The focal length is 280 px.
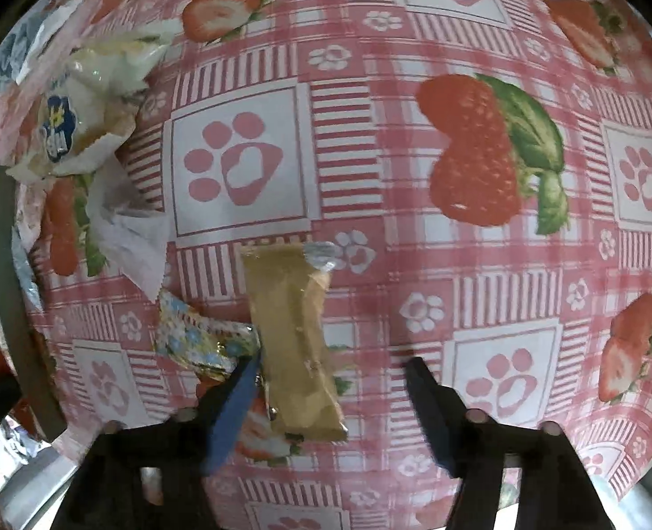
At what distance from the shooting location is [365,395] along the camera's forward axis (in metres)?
0.111

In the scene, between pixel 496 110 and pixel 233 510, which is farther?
pixel 233 510

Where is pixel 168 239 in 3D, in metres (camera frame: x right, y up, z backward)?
(-0.071, 0.012, -0.109)

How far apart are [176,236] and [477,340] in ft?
0.463

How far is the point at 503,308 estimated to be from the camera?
0.101 metres

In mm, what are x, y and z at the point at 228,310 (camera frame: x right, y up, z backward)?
(-42, -19, -110)

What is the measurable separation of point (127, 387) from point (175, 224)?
0.349 feet

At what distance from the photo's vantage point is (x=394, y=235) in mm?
102

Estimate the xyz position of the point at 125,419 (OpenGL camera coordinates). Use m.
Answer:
(-0.137, -0.101, -0.125)

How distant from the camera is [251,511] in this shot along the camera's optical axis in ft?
0.420

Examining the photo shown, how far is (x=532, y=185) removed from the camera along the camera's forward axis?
9.3cm

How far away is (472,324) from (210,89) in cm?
15.8

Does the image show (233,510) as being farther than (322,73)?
Yes

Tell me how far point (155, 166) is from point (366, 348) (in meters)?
0.128

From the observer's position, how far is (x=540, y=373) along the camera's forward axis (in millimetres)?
103

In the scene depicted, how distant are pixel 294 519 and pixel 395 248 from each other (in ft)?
0.612

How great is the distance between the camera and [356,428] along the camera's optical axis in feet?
0.374

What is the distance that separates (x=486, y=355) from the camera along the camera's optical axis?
0.344ft

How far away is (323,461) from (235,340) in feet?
0.265

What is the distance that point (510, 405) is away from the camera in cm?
10.6

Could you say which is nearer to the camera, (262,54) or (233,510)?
(262,54)
